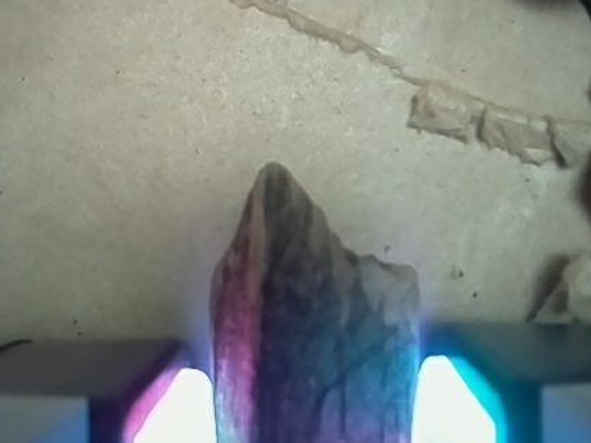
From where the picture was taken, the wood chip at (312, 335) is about 60 mm away.
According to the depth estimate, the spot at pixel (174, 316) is 62 mm from the camera.
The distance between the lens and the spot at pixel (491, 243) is 62 mm.
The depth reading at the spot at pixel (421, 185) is 62 mm.
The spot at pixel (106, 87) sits 61 mm from the camera.
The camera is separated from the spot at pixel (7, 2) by 59 mm.
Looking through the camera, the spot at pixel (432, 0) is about 61 mm away.
